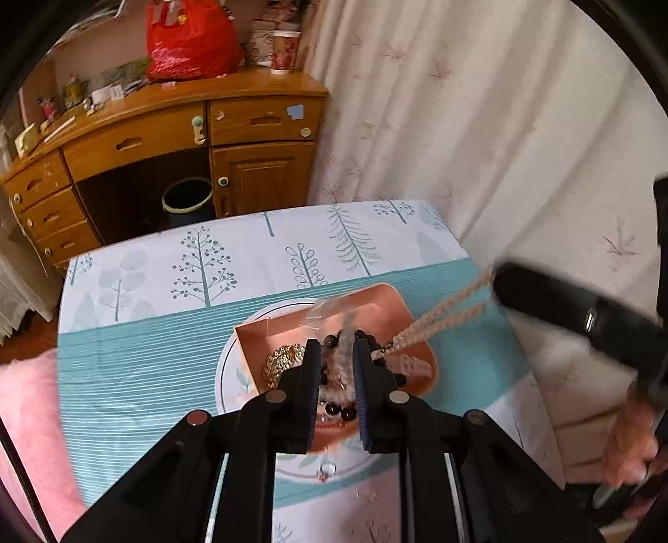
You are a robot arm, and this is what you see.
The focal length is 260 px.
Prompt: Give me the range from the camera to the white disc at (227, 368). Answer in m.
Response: Close to 0.240 m.

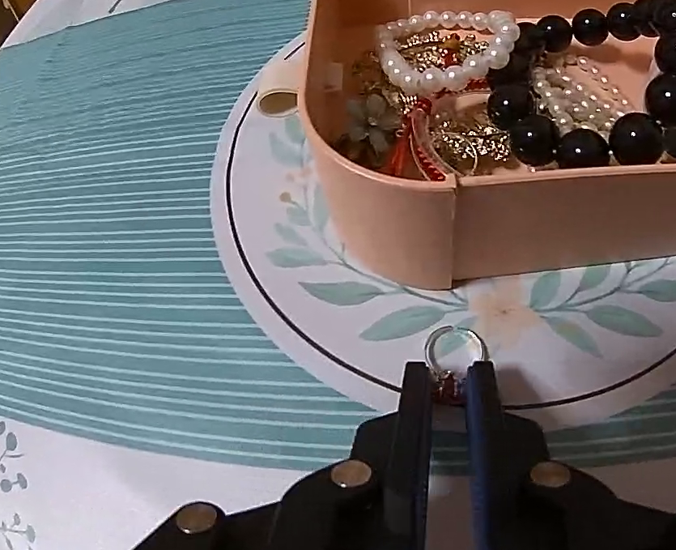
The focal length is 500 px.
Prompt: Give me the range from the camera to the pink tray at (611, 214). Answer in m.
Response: Close to 0.110 m.

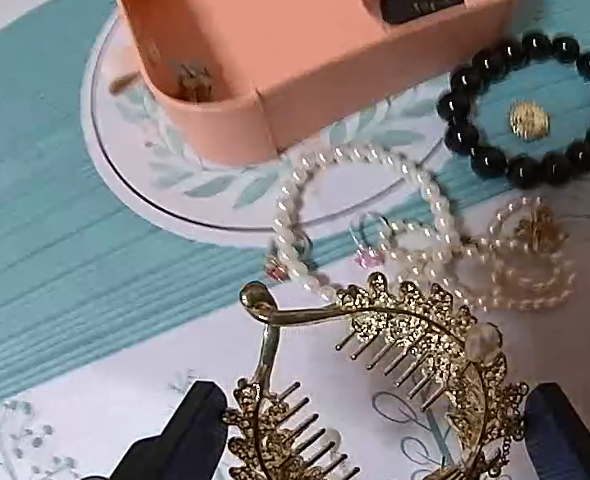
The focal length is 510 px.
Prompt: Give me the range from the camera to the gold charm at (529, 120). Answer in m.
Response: Close to 0.205 m.

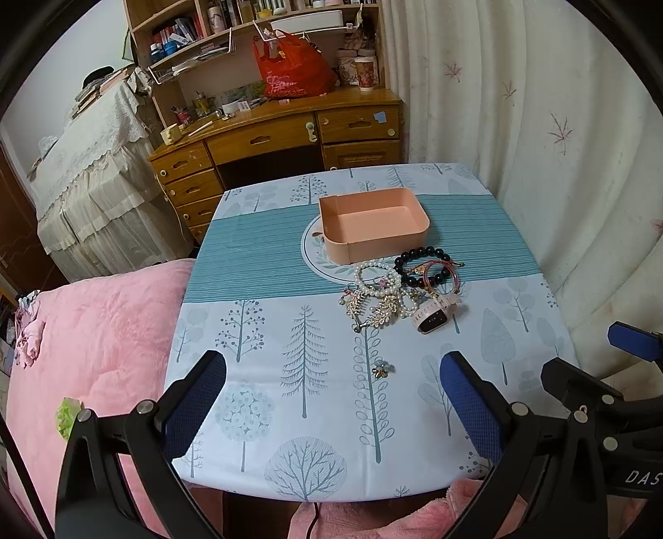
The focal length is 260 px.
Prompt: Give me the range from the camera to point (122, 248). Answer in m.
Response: Close to 1.179 m.

